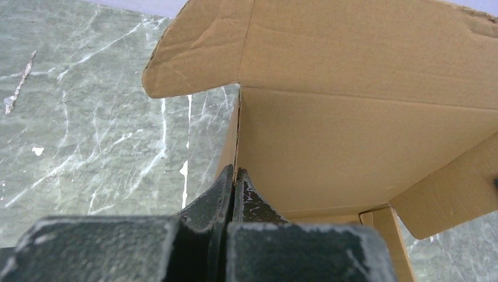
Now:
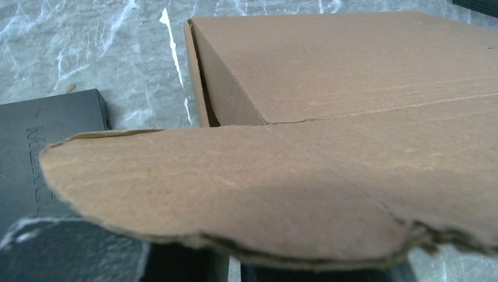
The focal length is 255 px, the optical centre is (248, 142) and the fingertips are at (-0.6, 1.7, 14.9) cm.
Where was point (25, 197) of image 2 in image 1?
out of view
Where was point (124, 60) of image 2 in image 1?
[142, 204]
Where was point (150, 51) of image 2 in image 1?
[165, 198]
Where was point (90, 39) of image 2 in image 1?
[122, 181]
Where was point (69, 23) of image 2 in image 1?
[110, 165]
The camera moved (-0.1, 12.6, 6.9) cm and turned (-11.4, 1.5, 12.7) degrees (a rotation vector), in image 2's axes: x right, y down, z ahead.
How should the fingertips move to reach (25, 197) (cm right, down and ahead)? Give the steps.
In image 1: out of view, so can't triangulate
Depth: about 18.5 cm
Right of the camera: about -16.4 cm
Down from the camera: about 4.0 cm
Offset = (right, down, depth) - fingertips = (-16.4, 4.0, 18.5) - (-0.6, 1.7, 14.9) = (-15.8, 2.3, 3.6) cm
Between the fingers? no
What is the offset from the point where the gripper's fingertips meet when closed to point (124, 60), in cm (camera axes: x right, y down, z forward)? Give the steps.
In image 1: (142, 204)
Lens distortion: small
Corrected for the turn = (142, 204) rotated by (11.4, -1.5, -12.7) degrees = (149, 175)
Disparity in y = 175 - 60 = 115 px
Pixels from centre = 175 - 142 = 33 px
Depth = (focal length * move down - pixels from centre * move ahead) / disparity = (255 * 12.6 - 33 * 6.9) / 115 = (3213 - 227.7) / 115 = 2985.3 / 115 = 26.0 cm
Right of the camera: about -12.8 cm
Down from the camera: about -8.4 cm
Offset = (right, down, depth) - fingertips = (-12.8, -8.4, 26.0) - (-0.6, 1.7, 14.9) = (-12.2, -10.1, 11.1) cm
Between the fingers? no
